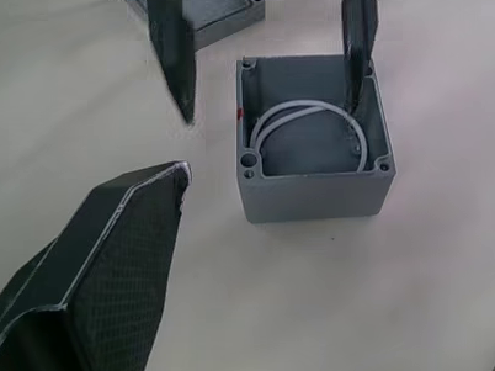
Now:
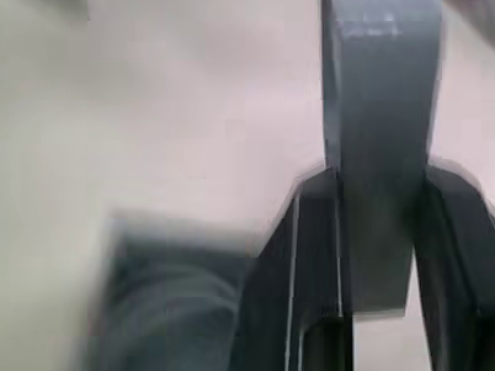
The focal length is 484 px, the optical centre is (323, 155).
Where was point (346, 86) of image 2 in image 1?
moved
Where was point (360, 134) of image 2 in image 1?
moved
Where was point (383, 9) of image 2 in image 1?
out of view
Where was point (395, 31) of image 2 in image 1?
out of view
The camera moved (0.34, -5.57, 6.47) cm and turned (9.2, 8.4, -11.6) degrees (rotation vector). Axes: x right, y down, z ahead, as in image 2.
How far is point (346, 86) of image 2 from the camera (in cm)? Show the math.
In image 1: it moved, so can't triangulate
Depth ≈ 7.4 cm
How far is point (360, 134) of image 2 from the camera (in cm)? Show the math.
In image 1: it moved, so can't triangulate
Depth ≈ 7.8 cm
